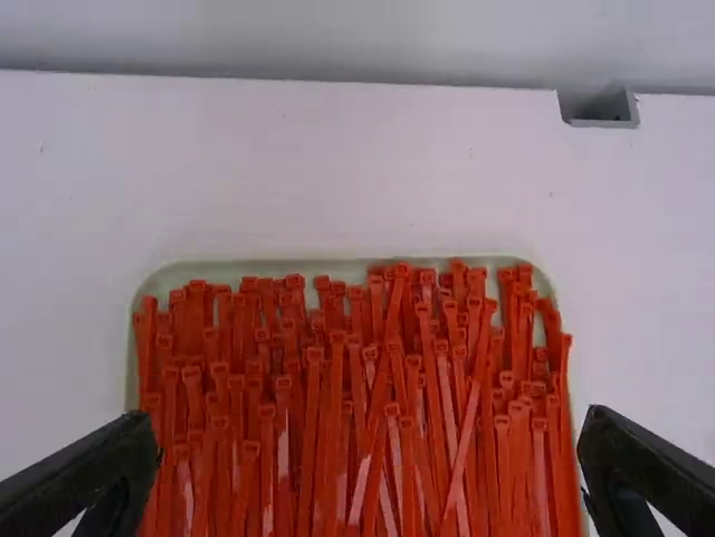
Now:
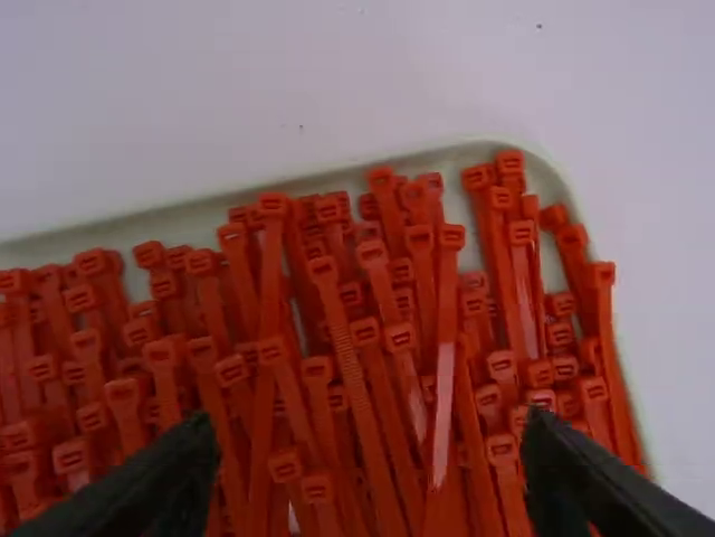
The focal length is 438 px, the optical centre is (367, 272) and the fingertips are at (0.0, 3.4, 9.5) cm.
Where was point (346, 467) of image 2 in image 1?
[420, 419]
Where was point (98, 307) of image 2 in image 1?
[296, 305]
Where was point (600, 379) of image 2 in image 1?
[556, 395]
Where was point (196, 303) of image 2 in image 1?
[345, 314]
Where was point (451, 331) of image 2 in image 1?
[483, 355]
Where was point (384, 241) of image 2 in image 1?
[456, 300]
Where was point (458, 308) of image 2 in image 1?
[488, 343]
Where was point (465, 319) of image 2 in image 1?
[491, 350]
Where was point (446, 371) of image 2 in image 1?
[478, 376]
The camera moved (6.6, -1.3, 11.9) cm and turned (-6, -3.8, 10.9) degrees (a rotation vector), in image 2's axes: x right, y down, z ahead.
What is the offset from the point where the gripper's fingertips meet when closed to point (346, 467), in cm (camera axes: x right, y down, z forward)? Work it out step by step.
In image 1: (420, 419)
Lens distortion: small
Without the rotation = (420, 419) rotated by (6, 3.8, -10.9) degrees = (470, 356)
Parallax in x = 470 - 346 = 124 px
Pixels from centre = 470 - 367 = 103 px
Depth = (focal length · move right - pixels from centre · move ahead) / parallax = (438 · 6.6 - 103 · 11.9) / 124 = (2890.8 - 1225.7) / 124 = 1665.1 / 124 = 13.4 cm
Right of the camera = (x - centre x) · depth / focal length = (346 - 367) · 13.4 / 438 = -0.6 cm
Down from the camera = (y - centre y) · depth / focal length = (467 - 272) · 13.4 / 438 = 6.0 cm
Offset = (right, down, depth) - fingertips = (-0.6, 6.0, 13.4) - (0.0, 3.4, 9.5) = (-0.6, 2.6, 3.9) cm
Between the fingers? no
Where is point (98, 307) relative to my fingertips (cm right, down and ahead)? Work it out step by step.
In image 1: (296, 305)
Lens distortion: small
Without the rotation = (296, 305) rotated by (6, 3.8, -10.9) degrees = (329, 269)
Parallax in x = 329 - 98 = 231 px
Pixels from centre = 329 - 367 = -38 px
Depth = (focal length · move right - pixels from centre · move ahead) / parallax = (438 · 6.6 - (-38) · 11.9) / 231 = (2890.8 - (-452.2)) / 231 = 3343 / 231 = 14.5 cm
Right of the camera = (x - centre x) · depth / focal length = (98 - 367) · 14.5 / 438 = -8.9 cm
Down from the camera = (y - centre y) · depth / focal length = (307 - 272) · 14.5 / 438 = 1.2 cm
Offset = (right, down, depth) - fingertips = (-8.9, 1.2, 14.5) - (0.0, 3.4, 9.5) = (-8.9, -2.2, 5.0) cm
Between the fingers? no
